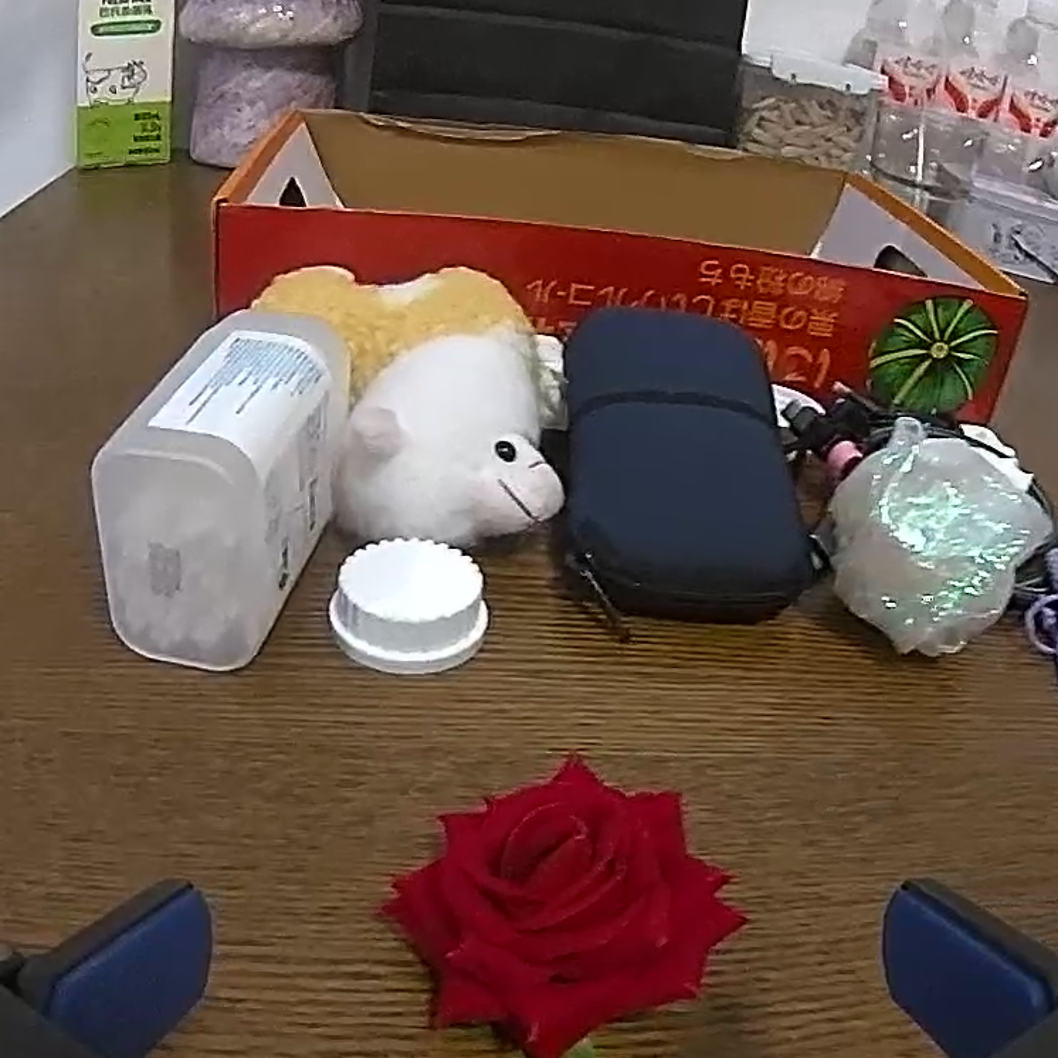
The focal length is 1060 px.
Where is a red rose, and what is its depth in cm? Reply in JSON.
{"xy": [566, 908], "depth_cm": 17.3}
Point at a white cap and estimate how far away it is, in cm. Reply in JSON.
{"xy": [410, 606], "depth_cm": 26.4}
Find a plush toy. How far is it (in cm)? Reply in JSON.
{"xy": [438, 419], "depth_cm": 29.0}
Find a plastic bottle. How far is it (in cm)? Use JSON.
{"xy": [219, 504], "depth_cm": 22.7}
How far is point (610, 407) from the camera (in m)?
0.327
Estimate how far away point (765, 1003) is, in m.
0.199
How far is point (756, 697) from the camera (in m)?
0.275
